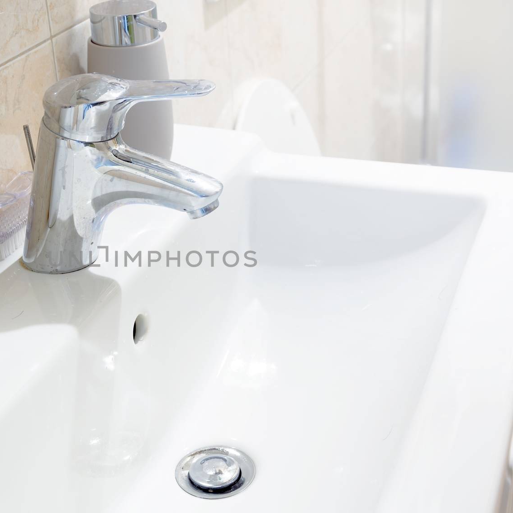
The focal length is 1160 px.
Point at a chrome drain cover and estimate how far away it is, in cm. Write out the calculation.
Position in the image: (215, 472)
Edge pixels: (176, 475), (254, 469)
Span in pixels = √((254 − 176)² + (475 − 469)²) = 78 px
Real span ≈ 6.1 cm
Distance from the camera = focal length × real span ÷ span in pixels = 1160 × 6.1 ÷ 78 = 90.7 cm
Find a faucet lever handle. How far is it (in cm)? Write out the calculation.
Position in the image: (106, 102)
Edge pixels: (43, 116), (211, 82)
Span in pixels = √((211 − 43)² + (116 − 82)²) = 171 px
Real span ≈ 12.5 cm
Distance from the camera = focal length × real span ÷ span in pixels = 1160 × 12.5 ÷ 171 = 84.8 cm
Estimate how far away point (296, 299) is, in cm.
104.9
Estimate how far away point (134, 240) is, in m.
0.941
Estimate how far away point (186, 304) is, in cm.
98.0
